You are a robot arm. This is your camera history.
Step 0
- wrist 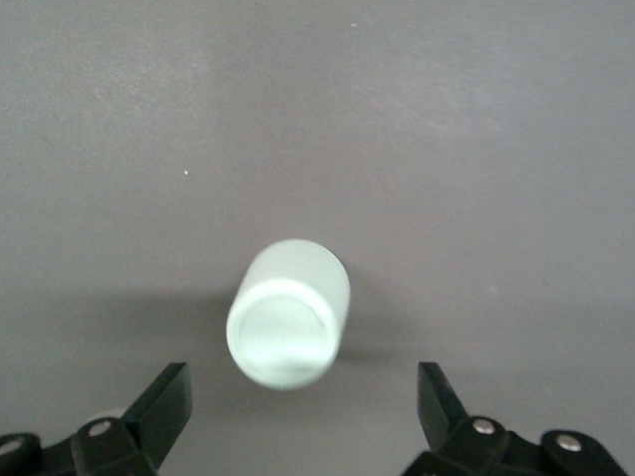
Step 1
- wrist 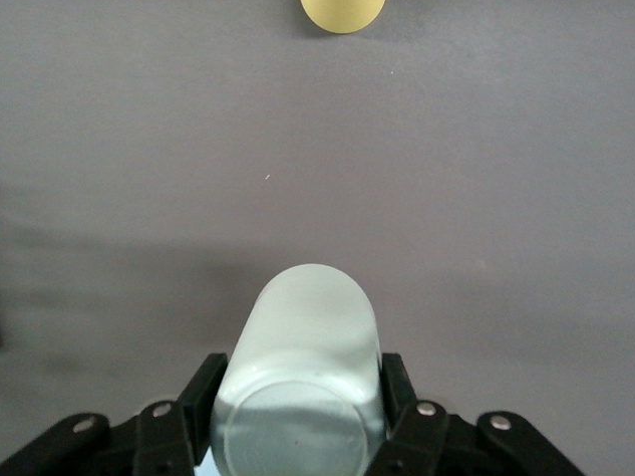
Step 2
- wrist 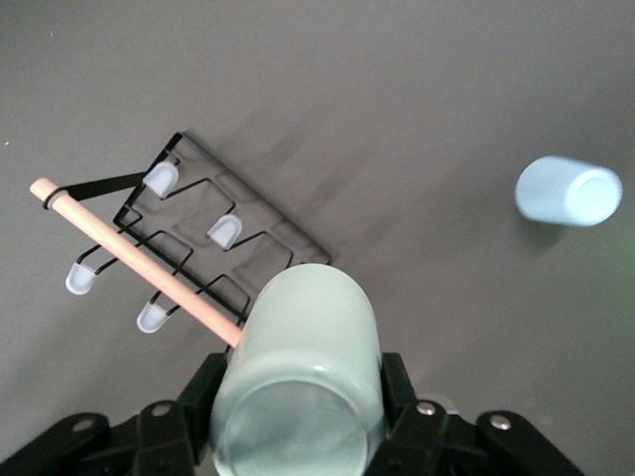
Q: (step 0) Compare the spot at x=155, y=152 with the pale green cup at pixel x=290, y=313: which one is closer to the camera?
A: the pale green cup at pixel x=290, y=313
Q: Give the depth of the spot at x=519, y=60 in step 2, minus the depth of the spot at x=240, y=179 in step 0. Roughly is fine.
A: 16 cm
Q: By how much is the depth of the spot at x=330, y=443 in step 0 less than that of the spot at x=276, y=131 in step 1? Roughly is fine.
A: 8 cm
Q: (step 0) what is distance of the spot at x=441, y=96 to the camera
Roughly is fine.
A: about 26 cm
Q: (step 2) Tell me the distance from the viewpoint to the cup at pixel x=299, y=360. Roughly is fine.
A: about 12 cm
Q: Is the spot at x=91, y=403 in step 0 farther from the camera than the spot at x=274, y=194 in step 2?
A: nope
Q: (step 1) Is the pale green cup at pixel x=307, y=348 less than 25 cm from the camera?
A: yep
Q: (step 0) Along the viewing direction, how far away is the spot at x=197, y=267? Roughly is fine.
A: about 27 cm
